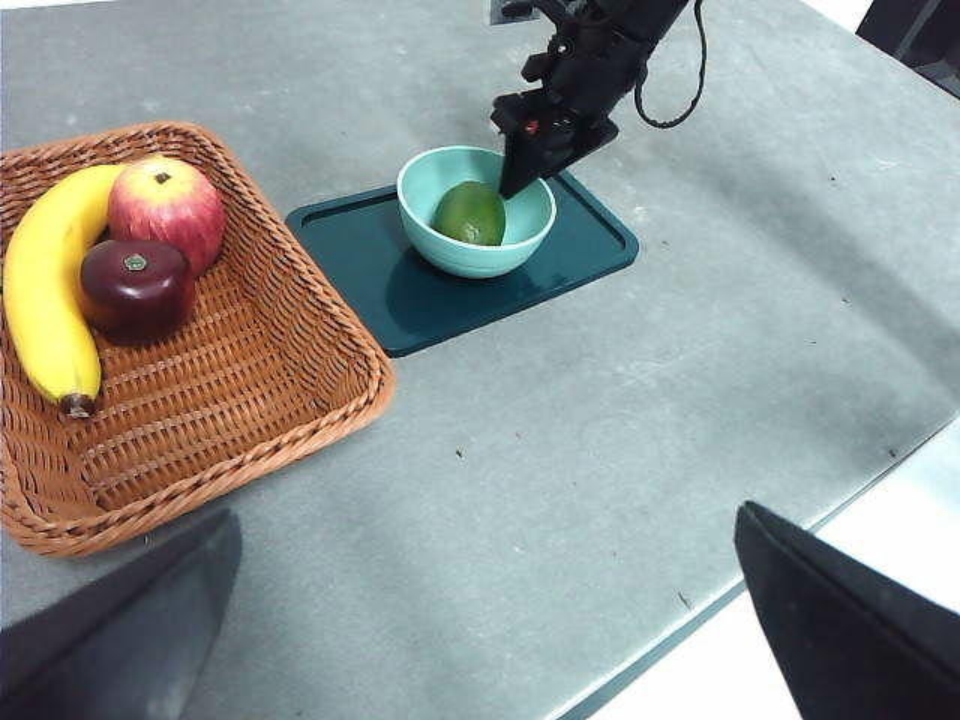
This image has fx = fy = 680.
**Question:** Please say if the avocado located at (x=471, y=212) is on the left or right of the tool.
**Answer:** Left.

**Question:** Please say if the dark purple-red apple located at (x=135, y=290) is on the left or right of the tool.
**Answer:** Left.

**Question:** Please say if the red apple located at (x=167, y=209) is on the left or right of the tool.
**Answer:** Left.

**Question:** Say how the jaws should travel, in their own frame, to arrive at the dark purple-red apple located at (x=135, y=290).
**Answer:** 20.0 cm left, 2.6 cm down, 26.9 cm forward.

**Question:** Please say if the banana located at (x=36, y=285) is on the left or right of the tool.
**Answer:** Left.

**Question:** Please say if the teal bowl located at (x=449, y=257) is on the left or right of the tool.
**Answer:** Left.

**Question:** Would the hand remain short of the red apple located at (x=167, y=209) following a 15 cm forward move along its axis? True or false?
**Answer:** True.

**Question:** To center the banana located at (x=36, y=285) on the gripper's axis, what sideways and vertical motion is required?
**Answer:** 26.0 cm left, 2.5 cm down.

